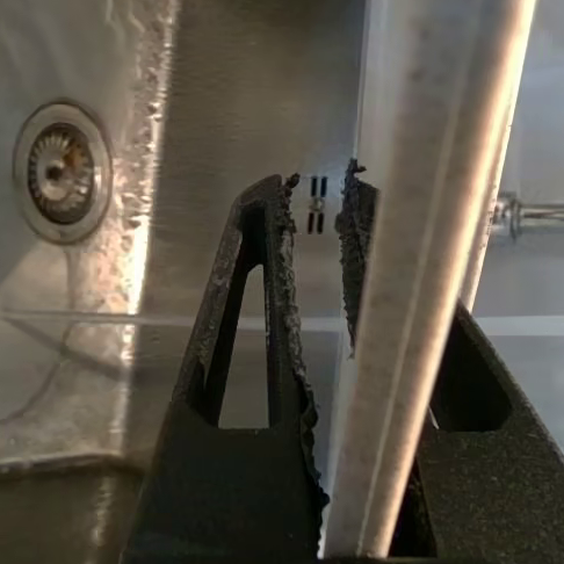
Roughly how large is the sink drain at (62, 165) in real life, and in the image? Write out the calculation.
True size ≈ 11.3 cm
Endpoints: (62, 103), (62, 241)
Size in the image = 241 - 103 = 138 px
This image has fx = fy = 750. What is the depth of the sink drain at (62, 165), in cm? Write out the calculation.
Distance from the camera = focal length · true size / size in the image = 750 · 11.3 / 138 = 61.4 cm
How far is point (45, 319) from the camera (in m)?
0.595
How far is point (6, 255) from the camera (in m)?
0.561
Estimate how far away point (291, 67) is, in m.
0.677
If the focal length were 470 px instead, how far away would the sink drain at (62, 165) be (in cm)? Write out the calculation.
Distance from the camera = focal length · true size / size in the image = 470 · 11.3 / 138 = 38.5 cm
